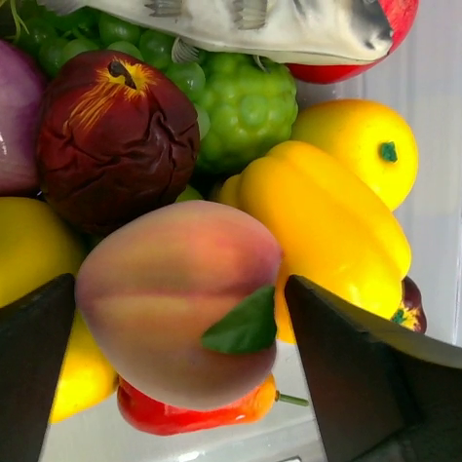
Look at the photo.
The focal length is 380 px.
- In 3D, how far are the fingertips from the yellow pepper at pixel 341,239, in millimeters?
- 66 mm
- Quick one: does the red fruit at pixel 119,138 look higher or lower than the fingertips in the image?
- Higher
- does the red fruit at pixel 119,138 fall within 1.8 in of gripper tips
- No
